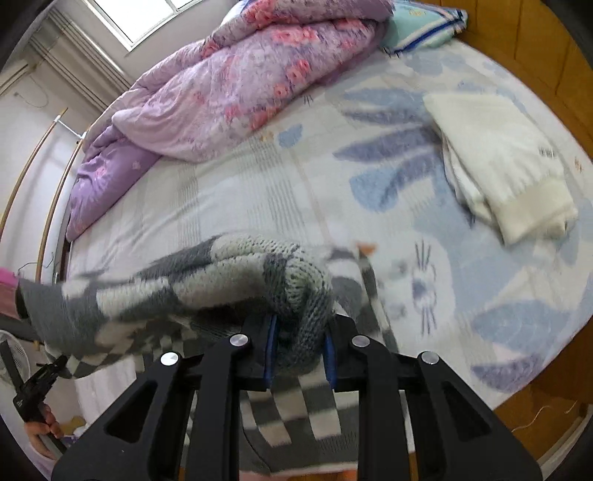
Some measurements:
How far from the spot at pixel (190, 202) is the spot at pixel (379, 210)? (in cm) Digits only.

40.9

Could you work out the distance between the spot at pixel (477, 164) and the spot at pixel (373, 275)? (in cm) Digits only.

25.2

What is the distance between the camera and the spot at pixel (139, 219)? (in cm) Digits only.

55.7

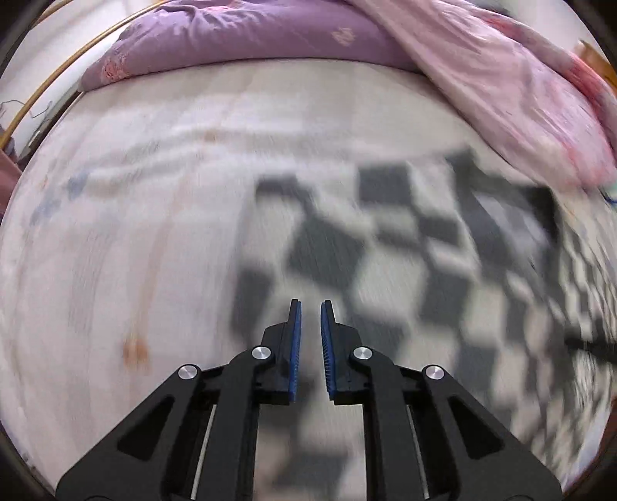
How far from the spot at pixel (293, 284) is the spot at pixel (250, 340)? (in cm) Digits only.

4.3

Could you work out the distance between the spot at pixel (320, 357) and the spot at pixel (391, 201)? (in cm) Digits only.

11.9

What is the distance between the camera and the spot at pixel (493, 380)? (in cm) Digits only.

11.6

